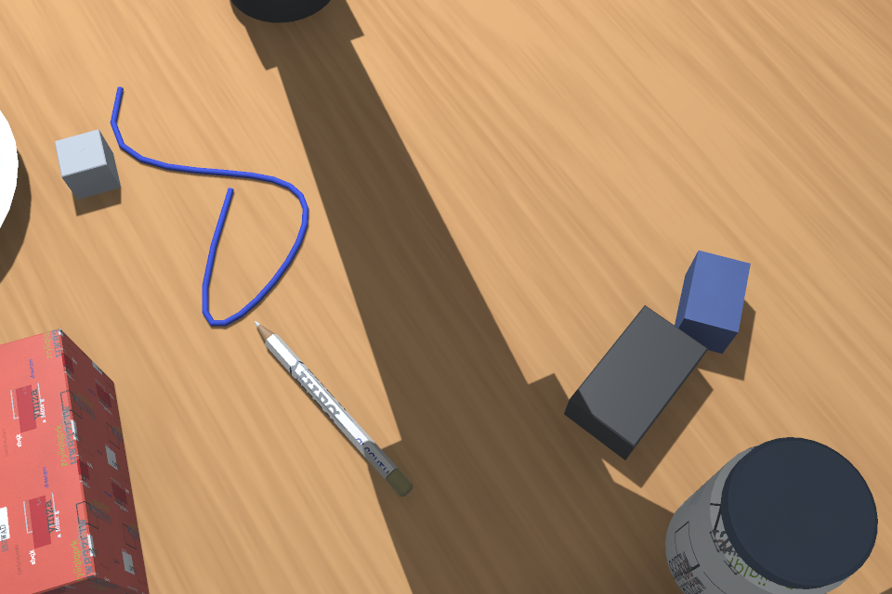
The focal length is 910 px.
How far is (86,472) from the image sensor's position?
41.3 centimetres

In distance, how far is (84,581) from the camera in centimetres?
38.8

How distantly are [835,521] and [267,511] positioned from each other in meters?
0.274

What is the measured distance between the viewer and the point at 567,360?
1.671ft

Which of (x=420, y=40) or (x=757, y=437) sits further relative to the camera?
(x=420, y=40)

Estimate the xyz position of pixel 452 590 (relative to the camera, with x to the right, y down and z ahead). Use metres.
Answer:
(0.004, 0.148, 0.458)

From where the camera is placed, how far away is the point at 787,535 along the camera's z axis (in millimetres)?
358

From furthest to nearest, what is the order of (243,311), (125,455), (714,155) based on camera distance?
(714,155), (243,311), (125,455)

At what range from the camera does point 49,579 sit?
38.5cm

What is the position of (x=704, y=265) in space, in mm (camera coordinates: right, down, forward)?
(142, -17, 499)

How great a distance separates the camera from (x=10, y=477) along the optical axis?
404 mm

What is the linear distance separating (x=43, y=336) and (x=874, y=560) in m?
0.427

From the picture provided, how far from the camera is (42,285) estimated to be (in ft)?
1.740

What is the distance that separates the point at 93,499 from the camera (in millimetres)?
412

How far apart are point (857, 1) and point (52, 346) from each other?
550 millimetres

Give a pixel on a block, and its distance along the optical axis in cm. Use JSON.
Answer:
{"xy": [713, 300], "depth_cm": 49.0}

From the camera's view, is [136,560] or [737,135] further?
[737,135]

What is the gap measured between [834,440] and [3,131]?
0.512 meters
